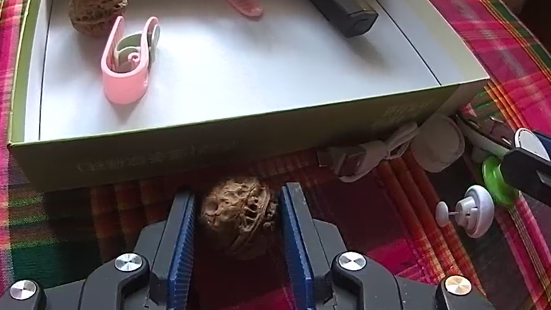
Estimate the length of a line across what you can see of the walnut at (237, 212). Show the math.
True span ≈ 2.7 cm
Opposite edges: (234, 256), (241, 177)
Span in pixels = √((241 − 234)² + (256 − 177)²) = 79 px
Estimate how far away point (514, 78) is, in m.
0.25
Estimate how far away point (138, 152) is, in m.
0.12
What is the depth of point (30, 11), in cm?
13.8
